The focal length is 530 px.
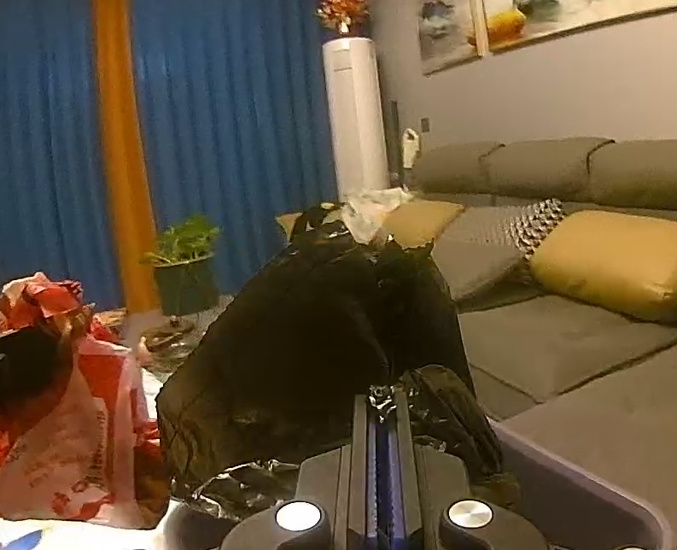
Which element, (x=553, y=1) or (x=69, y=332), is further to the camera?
(x=553, y=1)

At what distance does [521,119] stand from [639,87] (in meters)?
0.725

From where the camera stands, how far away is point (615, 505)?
22.6cm

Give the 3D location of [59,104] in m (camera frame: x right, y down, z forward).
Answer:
(-1.745, -1.051, 2.831)

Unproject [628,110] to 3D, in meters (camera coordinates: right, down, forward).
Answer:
(1.102, -0.641, 1.738)

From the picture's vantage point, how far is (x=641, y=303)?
1.275m

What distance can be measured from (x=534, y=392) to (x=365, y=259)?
109.8 centimetres

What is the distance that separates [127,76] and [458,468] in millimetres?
3419

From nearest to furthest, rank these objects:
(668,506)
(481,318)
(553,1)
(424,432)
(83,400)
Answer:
(424,432) → (83,400) → (668,506) → (481,318) → (553,1)

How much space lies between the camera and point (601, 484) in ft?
0.790

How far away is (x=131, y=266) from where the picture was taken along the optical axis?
309.8 centimetres

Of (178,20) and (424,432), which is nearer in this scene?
(424,432)

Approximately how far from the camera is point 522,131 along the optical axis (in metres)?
2.355

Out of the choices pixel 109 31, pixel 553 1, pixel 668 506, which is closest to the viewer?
pixel 668 506

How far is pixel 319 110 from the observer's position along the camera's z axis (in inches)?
135.57

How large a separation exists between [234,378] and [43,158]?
333.0 cm

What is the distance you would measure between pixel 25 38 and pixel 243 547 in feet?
11.878

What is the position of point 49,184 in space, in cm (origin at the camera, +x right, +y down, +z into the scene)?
(-178.8, -55.9, 287.2)

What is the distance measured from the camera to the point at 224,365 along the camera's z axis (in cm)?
13.8

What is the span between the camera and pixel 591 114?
6.321ft

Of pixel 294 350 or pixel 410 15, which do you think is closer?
pixel 294 350

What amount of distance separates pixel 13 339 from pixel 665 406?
1.038m

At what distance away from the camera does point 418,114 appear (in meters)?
3.201
